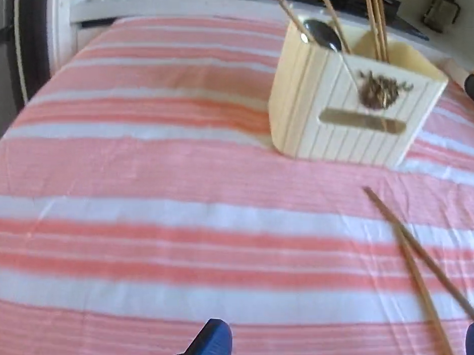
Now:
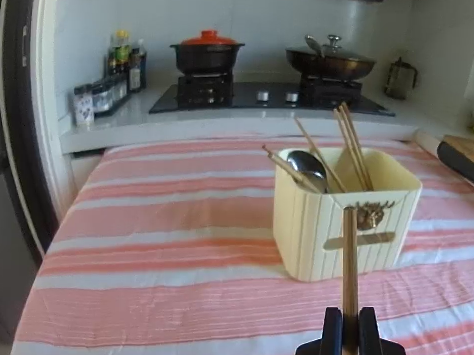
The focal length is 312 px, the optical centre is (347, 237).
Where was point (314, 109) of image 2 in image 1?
[345, 12]
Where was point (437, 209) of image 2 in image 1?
[454, 131]
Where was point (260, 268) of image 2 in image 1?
[243, 134]
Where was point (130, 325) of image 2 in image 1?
[82, 174]
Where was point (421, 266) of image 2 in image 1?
[426, 176]
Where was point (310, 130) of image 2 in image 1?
hidden
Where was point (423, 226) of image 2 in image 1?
[436, 141]
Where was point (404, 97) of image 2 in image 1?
[441, 31]
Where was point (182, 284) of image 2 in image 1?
[151, 138]
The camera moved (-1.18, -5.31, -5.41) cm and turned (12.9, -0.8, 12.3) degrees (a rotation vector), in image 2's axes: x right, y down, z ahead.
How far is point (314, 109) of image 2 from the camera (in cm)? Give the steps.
Match in image 1: (345, 12)
Lens distortion: too large to triangulate
Estimated depth ~ 85.1 cm
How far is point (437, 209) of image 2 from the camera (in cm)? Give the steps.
Match in image 1: (454, 131)
Lens distortion: too large to triangulate
Estimated depth ~ 59.5 cm
